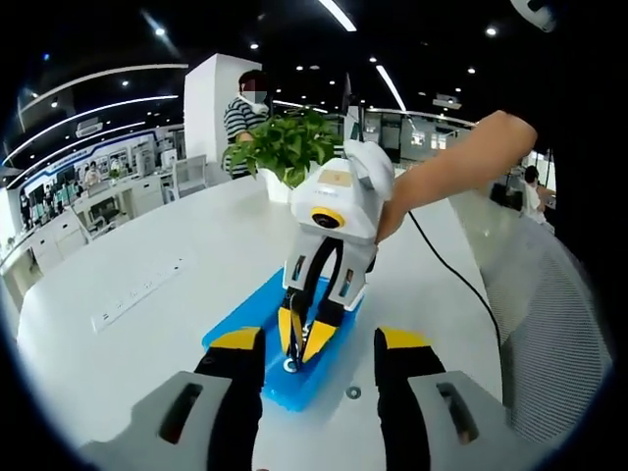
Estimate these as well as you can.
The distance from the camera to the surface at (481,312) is 245 mm.
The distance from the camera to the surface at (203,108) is 2492 mm.
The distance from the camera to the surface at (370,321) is 264 mm.
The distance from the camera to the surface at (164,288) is 303 mm.
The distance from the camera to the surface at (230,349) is 74 mm.
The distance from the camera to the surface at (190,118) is 2678 mm.
